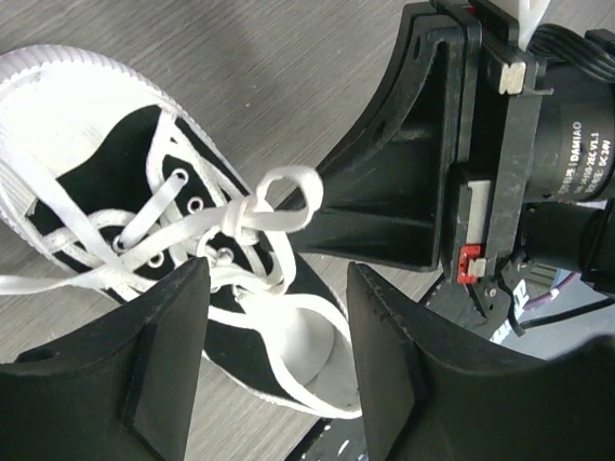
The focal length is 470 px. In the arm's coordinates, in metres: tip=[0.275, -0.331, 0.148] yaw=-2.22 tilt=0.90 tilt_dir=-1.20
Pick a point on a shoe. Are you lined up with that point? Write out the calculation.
Shoe: pixel (91, 163)
Going straight down, the gripper lands at: (186, 232)
Error right in the picture ≈ -0.035 m
Error up in the picture ≈ 0.031 m
Picture right, in the arm's axes = (cos(yaw), sin(yaw)) = (cos(-2.22), sin(-2.22)) = (-0.605, -0.797)
Picture up, in the arm's axes = (-sin(yaw), cos(yaw)) = (0.797, -0.605)
Move = error right * picture right + error up * picture up = -0.035 * (-0.605, -0.797) + 0.031 * (0.797, -0.605) = (0.046, 0.009) m
Goal = tip + move = (0.275, -0.331) + (0.046, 0.009) = (0.321, -0.322) m
Distance to move = sqrt(0.046^2 + 0.009^2) = 0.047 m
Lined up (within 0.02 m)? 0.047 >= 0.02, so no
